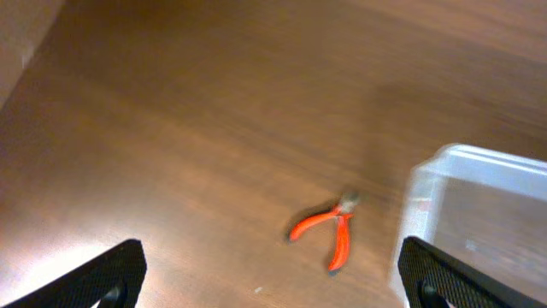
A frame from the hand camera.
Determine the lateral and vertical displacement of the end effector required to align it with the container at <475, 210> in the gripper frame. right by 26.0 cm; down by 14.9 cm
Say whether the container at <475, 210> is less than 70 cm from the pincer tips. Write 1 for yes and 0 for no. 1
